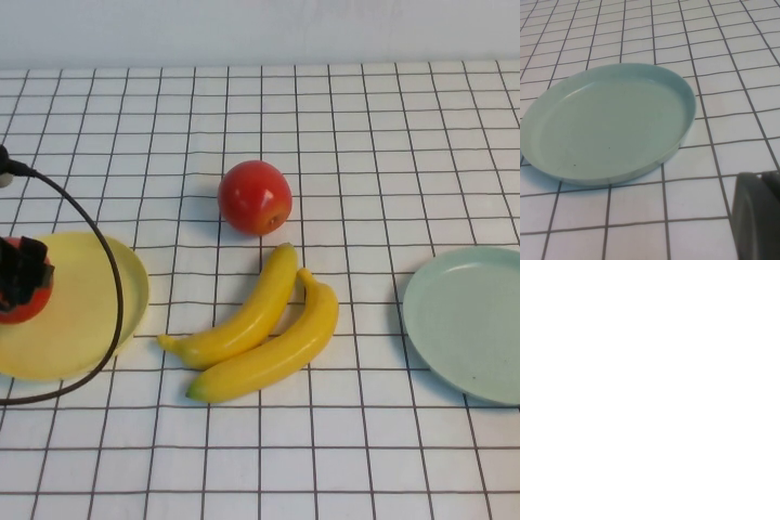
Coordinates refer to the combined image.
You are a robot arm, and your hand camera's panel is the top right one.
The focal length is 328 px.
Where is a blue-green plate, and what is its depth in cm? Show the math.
Position in the image: (606, 122)
Opposite edges: (521, 151), (695, 99)
Size in the image = sqrt((695 - 521)**2 + (151 - 99)**2) = 182 px
Real size ~ 19.6 cm
Distance = focal length * real size / size in the image = 328 * 19.6 / 182 = 35.3 cm
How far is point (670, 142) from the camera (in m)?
0.341
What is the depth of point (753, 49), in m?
0.470
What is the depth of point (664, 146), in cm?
33.9
